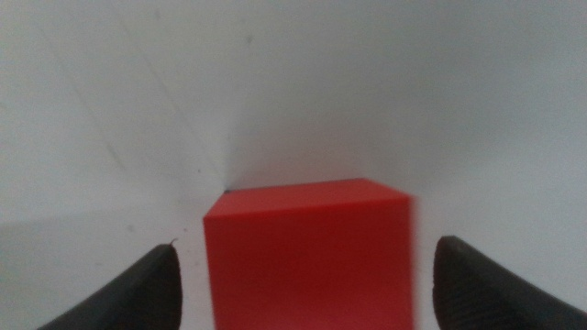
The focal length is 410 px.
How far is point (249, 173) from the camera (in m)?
0.149
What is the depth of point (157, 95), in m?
0.144
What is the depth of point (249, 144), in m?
0.148
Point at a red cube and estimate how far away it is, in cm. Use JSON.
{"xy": [307, 251], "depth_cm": 10.8}
